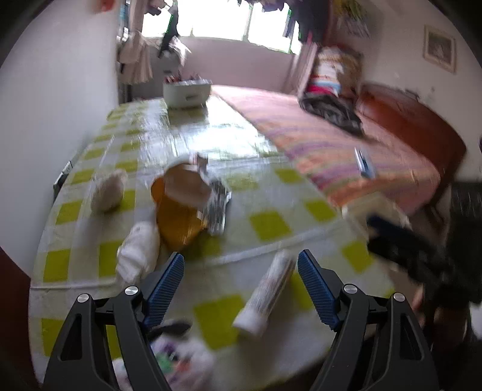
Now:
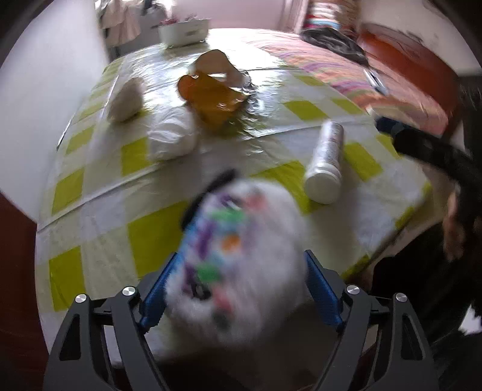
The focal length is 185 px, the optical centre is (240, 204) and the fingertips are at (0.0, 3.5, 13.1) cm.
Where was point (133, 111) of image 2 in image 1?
[113, 205]
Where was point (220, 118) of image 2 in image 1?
[179, 245]
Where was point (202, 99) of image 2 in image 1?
[165, 222]
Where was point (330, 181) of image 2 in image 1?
[251, 331]
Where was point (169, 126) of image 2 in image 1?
[130, 258]
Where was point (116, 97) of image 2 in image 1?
[97, 191]
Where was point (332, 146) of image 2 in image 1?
[268, 293]
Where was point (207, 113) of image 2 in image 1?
[167, 238]
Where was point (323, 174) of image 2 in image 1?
[246, 326]
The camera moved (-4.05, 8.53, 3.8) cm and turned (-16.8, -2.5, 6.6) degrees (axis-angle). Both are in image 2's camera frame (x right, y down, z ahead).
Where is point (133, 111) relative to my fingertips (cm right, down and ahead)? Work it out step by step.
Same point in image 1: (113, 205)
Lens distortion: too large to triangulate
Estimated depth ≈ 20.7 cm
Right of the camera ≈ -15.4 cm
Down from the camera ≈ -13.2 cm
Offset = (right, down, depth) - fingertips = (-15.4, -13.2, 20.7) - (0.0, 3.5, 13.1) = (-15.4, -16.7, 7.6) cm
Between the fingers? no
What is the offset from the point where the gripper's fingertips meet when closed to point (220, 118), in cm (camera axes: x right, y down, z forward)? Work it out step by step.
Same point in image 1: (179, 245)
Lens distortion: too large to triangulate
Estimated depth ≈ 17.4 cm
Right of the camera ≈ -2.1 cm
Down from the camera ≈ -8.8 cm
Offset = (right, down, depth) - fingertips = (-2.1, -8.8, 17.4) - (0.0, 3.5, 13.1) = (-2.1, -12.3, 4.3) cm
Between the fingers? no
